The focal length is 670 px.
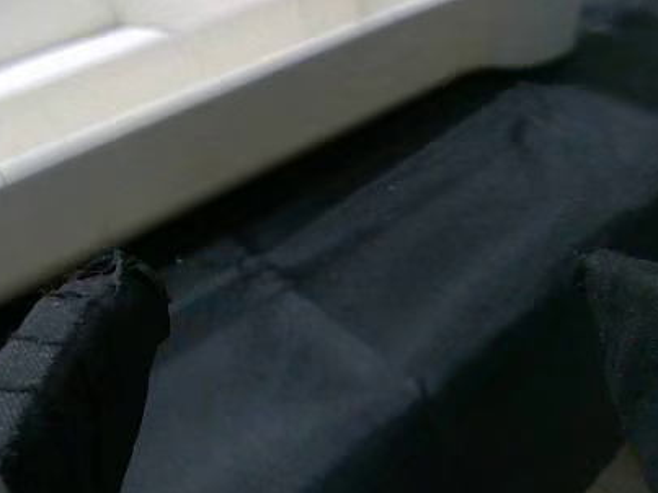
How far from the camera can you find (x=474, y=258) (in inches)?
7.27

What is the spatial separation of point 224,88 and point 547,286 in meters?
0.104

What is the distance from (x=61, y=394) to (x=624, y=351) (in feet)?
0.236

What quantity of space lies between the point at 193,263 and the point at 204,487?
0.069 m

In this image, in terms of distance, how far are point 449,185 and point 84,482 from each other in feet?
0.513

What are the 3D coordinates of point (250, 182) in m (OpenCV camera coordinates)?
(-0.026, -0.021, 0.215)

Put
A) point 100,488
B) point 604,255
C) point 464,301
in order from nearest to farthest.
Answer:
point 100,488, point 604,255, point 464,301

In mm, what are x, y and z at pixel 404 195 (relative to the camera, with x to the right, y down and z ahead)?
(23, -16, 208)

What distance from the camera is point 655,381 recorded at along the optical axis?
0.273 ft

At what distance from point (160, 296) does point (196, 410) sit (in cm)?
6.4

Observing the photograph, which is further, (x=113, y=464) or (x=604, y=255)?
(x=604, y=255)

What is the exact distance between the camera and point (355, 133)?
0.234 m

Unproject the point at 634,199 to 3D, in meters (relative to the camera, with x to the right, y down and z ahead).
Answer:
(0.089, -0.014, 0.193)

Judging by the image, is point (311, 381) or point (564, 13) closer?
point (311, 381)

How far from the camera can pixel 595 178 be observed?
0.665ft

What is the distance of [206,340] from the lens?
0.172 m

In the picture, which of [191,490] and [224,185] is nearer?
[191,490]

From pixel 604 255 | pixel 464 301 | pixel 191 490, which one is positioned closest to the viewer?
pixel 604 255

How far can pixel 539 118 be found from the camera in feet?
0.756

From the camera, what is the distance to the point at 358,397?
6.12 inches

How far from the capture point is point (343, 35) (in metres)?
0.207

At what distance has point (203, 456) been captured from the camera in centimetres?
14.8
